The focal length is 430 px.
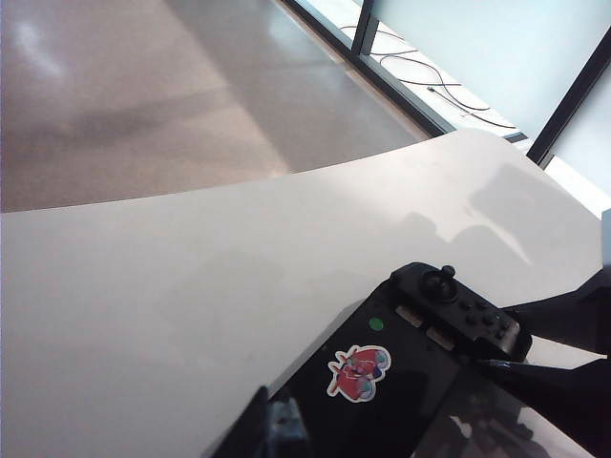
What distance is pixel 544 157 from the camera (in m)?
1.391

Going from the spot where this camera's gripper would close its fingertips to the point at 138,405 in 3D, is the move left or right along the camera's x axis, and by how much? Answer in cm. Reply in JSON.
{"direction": "left", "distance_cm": 9.5}

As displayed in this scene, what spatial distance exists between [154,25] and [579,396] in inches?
89.97

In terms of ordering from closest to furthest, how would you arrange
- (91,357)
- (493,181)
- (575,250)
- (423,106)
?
(91,357), (575,250), (493,181), (423,106)

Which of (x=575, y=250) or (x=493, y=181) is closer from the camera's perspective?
(x=575, y=250)

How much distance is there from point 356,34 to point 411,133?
65.1 centimetres

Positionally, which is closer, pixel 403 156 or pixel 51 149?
pixel 403 156

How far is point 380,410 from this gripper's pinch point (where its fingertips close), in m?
0.188

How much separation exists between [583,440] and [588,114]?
1.250 m

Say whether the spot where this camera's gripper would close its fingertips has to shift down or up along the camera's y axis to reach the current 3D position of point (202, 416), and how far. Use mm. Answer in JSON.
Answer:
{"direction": "down", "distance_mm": 75}

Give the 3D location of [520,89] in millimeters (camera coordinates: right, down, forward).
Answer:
(680, -463, 1431)

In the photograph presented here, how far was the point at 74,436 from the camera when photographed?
0.242 m

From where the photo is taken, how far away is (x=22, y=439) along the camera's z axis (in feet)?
0.773

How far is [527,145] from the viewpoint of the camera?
1.501 m

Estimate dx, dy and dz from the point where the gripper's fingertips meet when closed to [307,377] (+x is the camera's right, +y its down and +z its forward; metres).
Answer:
(0.006, 0.053, 0.171)

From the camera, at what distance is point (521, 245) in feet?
1.419

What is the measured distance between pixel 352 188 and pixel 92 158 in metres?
1.199

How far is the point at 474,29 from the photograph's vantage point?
60.79 inches

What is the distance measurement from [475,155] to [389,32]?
188.0cm

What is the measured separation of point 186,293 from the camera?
32.0 centimetres

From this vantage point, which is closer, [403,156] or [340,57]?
[403,156]

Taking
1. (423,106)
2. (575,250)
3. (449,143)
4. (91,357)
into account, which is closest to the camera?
(91,357)

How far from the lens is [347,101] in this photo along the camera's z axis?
76.17 inches

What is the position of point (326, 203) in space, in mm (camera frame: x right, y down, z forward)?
(12, -25, 418)

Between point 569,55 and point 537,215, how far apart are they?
3.460ft

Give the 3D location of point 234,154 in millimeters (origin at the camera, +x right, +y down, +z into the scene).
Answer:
(-280, -268, 1528)

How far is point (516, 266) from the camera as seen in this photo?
1.351 ft
